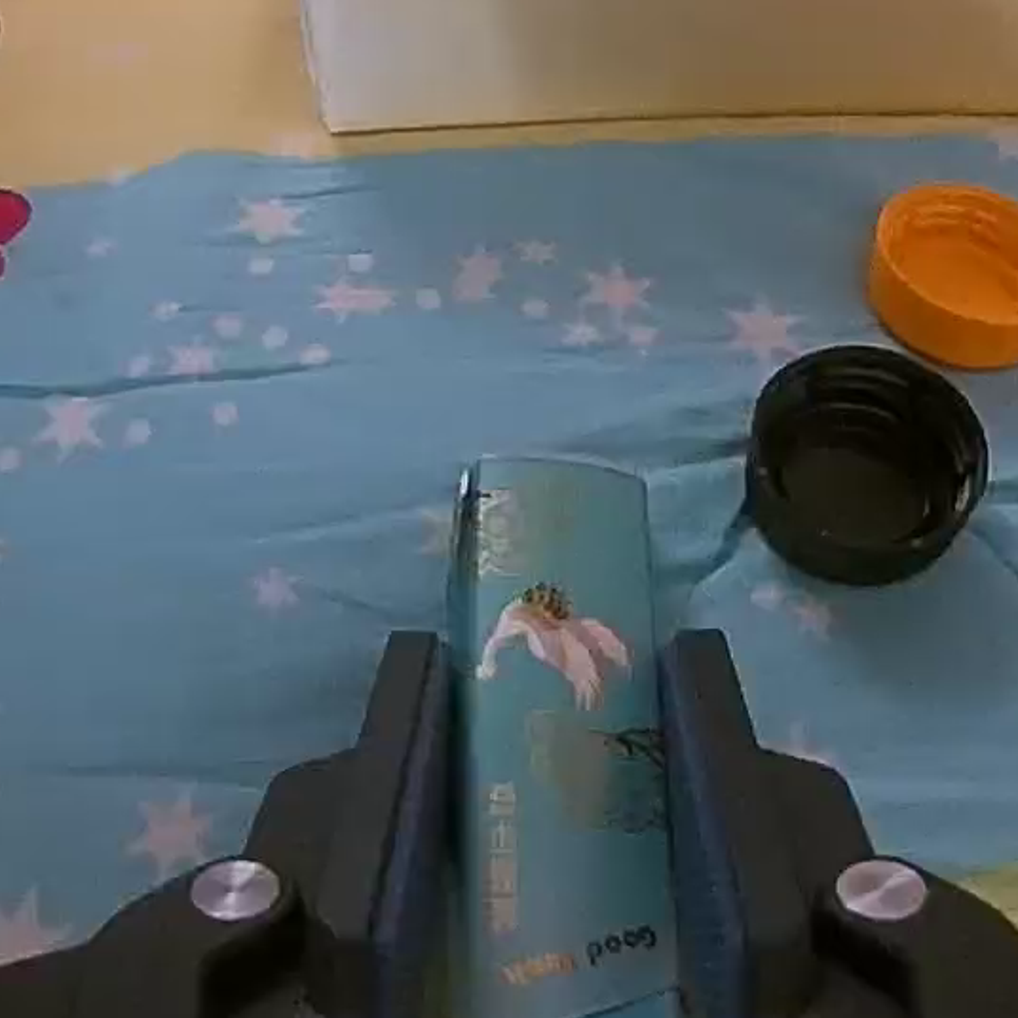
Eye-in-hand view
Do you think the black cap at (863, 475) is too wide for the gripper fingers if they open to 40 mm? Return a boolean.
False
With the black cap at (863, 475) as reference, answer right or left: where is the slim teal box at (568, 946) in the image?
Left
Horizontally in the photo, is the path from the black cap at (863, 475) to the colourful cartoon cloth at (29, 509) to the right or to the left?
Left
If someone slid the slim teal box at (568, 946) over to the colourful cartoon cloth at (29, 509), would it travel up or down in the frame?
Up
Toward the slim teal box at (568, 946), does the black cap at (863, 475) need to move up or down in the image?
Down
